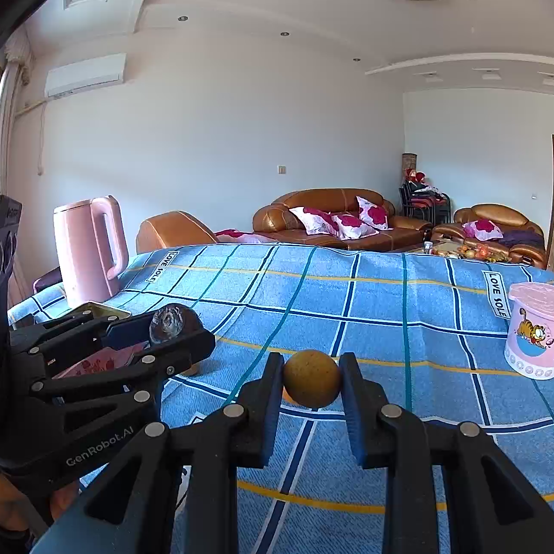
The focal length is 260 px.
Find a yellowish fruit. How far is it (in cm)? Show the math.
Position in the image: (311, 376)
Opposite edges: (312, 349), (312, 408)
Size in the image = 408 - 349 = 59 px
Actual size ≈ 2.6 cm
Distance from the camera = focal length · actual size / size in the image = 260 · 2.6 / 59 = 11.5 cm
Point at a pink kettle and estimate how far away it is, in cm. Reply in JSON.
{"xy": [90, 268], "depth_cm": 39.0}
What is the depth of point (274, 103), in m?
2.341
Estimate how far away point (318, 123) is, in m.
2.763
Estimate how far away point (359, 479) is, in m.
0.140
